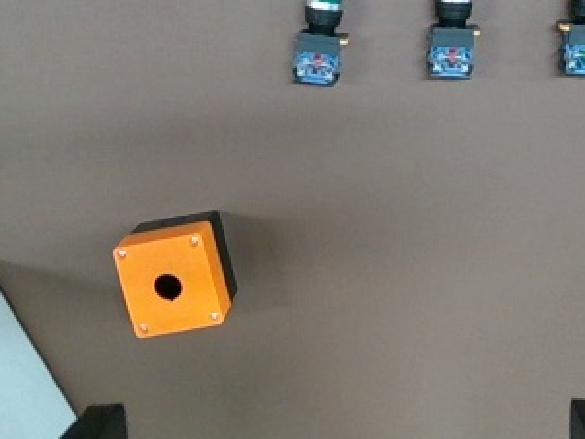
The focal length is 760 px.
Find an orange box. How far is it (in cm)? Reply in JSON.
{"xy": [175, 274], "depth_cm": 58.6}
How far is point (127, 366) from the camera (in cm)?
67.1
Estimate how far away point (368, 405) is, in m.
0.68
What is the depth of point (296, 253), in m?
0.65
